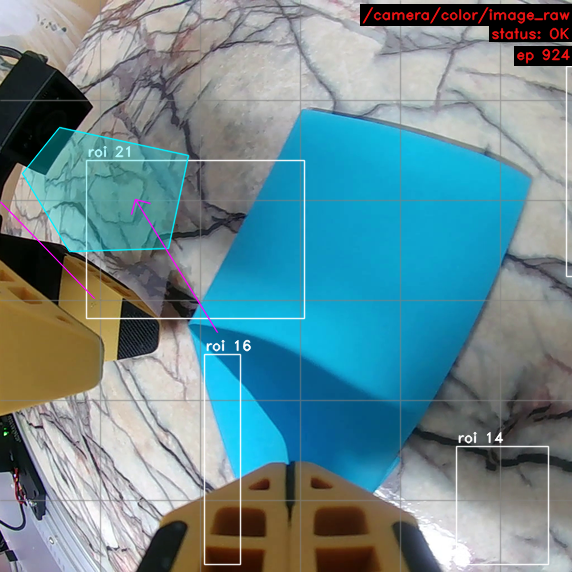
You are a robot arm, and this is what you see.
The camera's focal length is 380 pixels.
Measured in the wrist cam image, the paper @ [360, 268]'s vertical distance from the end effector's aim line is 3 cm up.
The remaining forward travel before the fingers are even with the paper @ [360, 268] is 6 cm.
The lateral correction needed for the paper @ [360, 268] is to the right.
